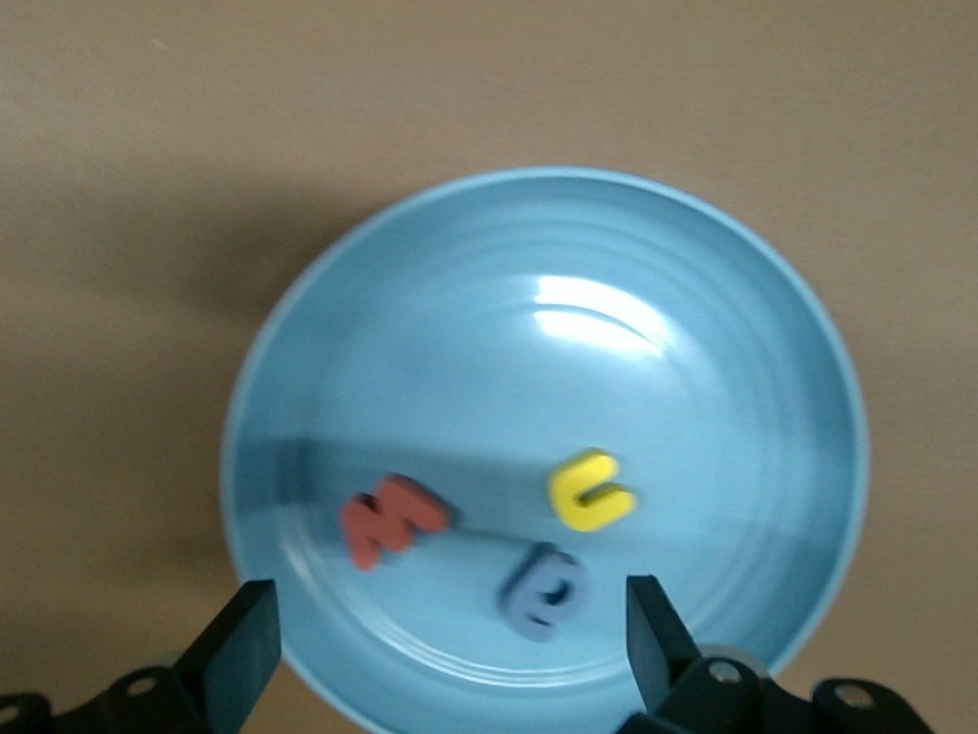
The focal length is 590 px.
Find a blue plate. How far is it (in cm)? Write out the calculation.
Position in the image: (514, 321)
Opposite edges: (225, 451), (867, 451)
Size in the image = 867 - 225 = 642 px
Real size ≈ 19.2 cm
Distance = focal length * real size / size in the image = 590 * 19.2 / 642 = 17.6 cm
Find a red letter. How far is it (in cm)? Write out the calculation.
Position in the image: (378, 520)
Opposite edges: (347, 540), (430, 494)
Size in the image = sqrt((430 - 347)^2 + (540 - 494)^2) = 95 px
Real size ≈ 3.2 cm
Distance = focal length * real size / size in the image = 590 * 3.2 / 95 = 19.9 cm
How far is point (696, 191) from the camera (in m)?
0.190
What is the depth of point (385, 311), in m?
0.184
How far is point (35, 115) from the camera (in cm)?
17.7
